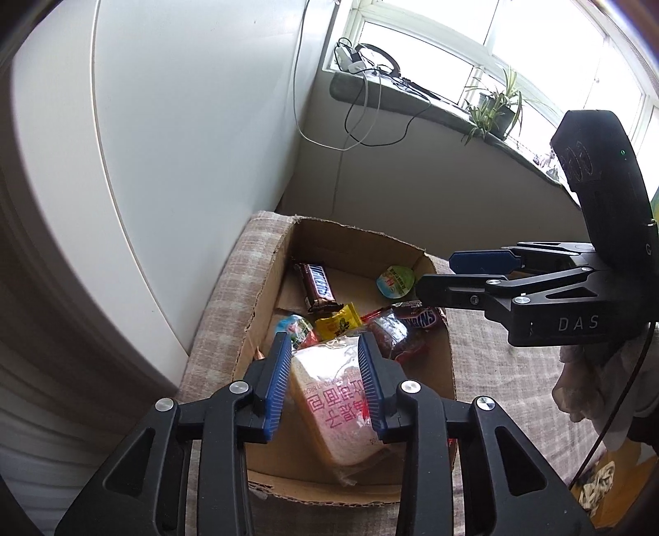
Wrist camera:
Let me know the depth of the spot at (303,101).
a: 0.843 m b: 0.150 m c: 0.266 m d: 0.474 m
d
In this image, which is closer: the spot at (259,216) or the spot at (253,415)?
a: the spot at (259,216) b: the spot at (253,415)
b
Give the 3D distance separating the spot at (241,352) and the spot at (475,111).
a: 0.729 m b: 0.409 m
a
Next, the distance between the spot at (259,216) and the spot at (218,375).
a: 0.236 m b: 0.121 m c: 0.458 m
a
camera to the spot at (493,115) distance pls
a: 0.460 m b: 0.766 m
a
